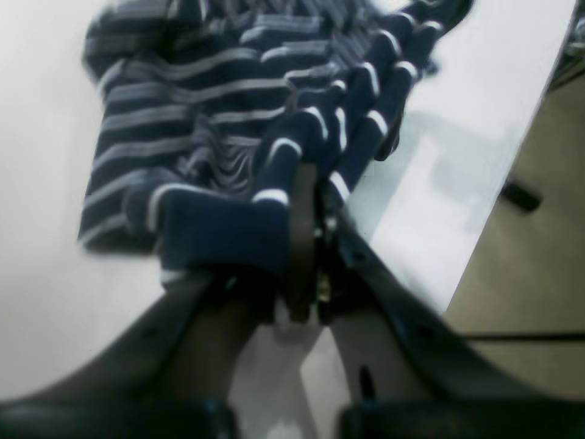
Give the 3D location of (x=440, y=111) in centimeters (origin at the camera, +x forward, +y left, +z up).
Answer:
(34.2, -15.3, 11.2)

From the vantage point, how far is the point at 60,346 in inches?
9.42

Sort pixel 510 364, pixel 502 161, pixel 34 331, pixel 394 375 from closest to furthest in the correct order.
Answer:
pixel 394 375
pixel 34 331
pixel 502 161
pixel 510 364

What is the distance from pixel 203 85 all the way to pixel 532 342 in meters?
1.274

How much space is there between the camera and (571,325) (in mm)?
1190

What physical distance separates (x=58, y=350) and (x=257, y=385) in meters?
0.148

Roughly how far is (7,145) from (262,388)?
0.297 metres

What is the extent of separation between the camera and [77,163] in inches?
11.25

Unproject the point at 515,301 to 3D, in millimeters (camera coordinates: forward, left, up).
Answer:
(1194, -814, -299)

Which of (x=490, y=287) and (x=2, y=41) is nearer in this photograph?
(x=2, y=41)

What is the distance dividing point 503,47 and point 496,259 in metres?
1.059

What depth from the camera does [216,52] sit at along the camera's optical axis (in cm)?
27.1

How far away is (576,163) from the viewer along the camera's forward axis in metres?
1.407

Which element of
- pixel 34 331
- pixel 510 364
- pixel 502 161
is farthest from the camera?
pixel 510 364

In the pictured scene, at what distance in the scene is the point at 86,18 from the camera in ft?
1.093

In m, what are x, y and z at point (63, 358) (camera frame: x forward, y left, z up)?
(0.237, 0.166, -0.101)

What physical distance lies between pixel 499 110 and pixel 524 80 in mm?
60

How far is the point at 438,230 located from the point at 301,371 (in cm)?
17.0

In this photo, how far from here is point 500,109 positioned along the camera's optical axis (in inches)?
13.98

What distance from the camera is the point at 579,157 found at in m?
1.416

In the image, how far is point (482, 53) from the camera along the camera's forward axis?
1.236ft

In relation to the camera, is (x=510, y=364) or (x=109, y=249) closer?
(x=109, y=249)

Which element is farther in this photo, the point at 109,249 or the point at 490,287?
the point at 490,287
